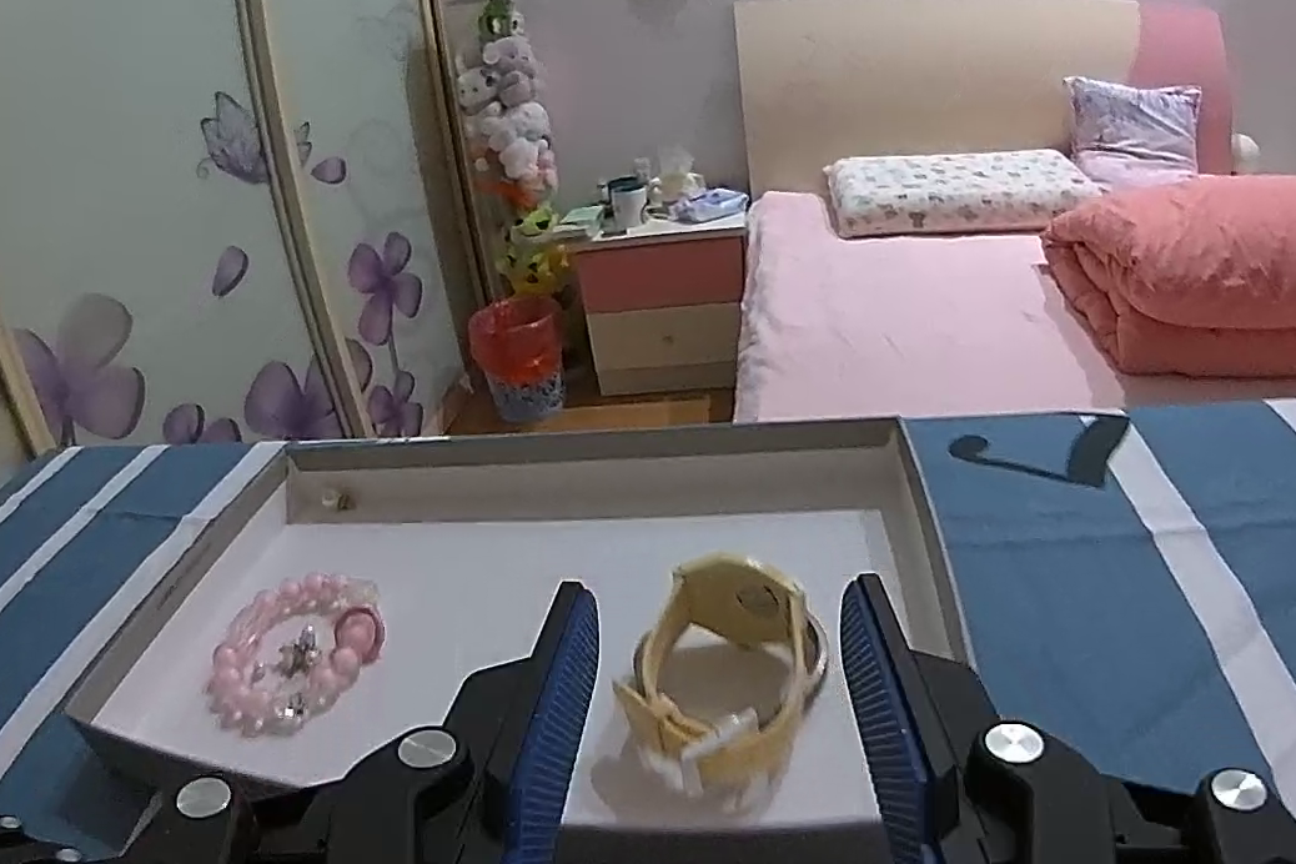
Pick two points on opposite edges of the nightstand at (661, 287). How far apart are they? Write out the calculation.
Actual size ≈ 46.2 cm
Edges: (657, 222), (669, 391)
Size in pixels = √((669 - 657)² + (391 - 222)²) = 169 px
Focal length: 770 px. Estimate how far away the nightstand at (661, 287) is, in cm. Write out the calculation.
Depth = focal length × actual size / size in pixels = 770 × 46.2 / 169 = 210.5 cm
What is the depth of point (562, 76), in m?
2.07
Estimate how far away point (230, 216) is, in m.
1.23
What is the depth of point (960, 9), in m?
1.84
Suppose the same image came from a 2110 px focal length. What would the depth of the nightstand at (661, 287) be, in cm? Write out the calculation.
Depth = focal length × actual size / size in pixels = 2110 × 46.2 / 169 = 576.8 cm
